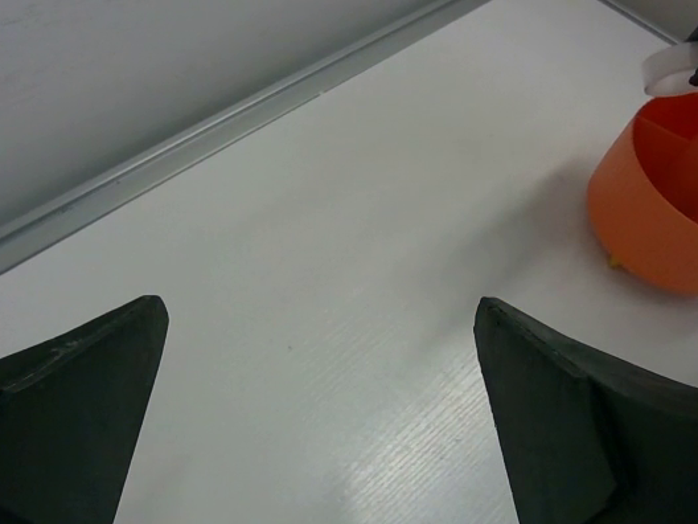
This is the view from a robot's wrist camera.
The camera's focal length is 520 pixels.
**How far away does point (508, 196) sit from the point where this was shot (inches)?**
18.2 inches

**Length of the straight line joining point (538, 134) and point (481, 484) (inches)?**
13.0 inches

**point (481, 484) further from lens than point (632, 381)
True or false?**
True

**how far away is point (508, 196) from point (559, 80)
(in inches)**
7.1 inches

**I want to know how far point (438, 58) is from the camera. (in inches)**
21.5 inches

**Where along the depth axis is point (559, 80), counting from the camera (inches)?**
21.6 inches

